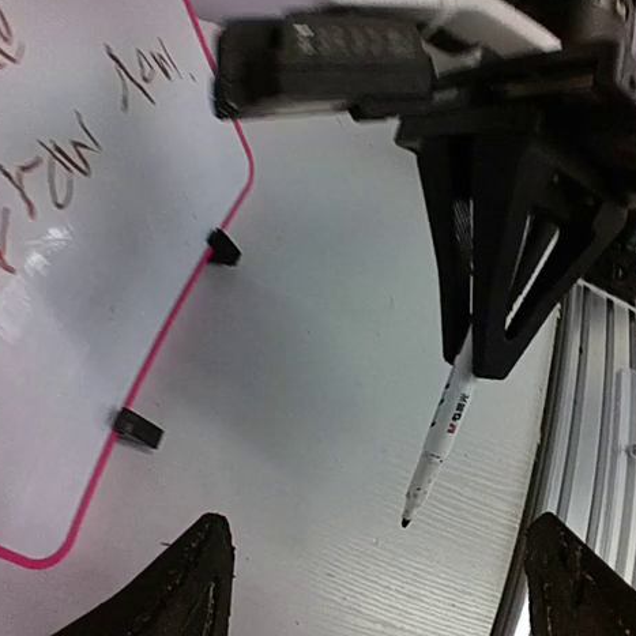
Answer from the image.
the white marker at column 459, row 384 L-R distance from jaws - 2.6 centimetres to the right
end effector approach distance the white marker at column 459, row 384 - 6.6 centimetres
